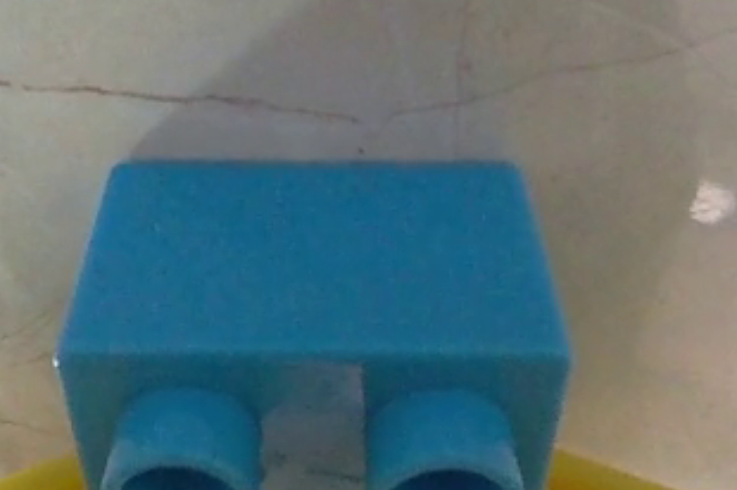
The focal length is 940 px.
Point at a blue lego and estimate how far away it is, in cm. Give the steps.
Position in the image: (312, 360)
Endpoints: (74, 434), (555, 434)
Apparent span = 555 - 74 = 481 px
Actual span ≈ 3.1 cm
Distance from the camera = focal length · actual span / apparent span = 940 · 3.1 / 481 = 6.1 cm
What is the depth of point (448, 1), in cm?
6.3
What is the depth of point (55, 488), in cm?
7.9
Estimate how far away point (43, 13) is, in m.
0.064
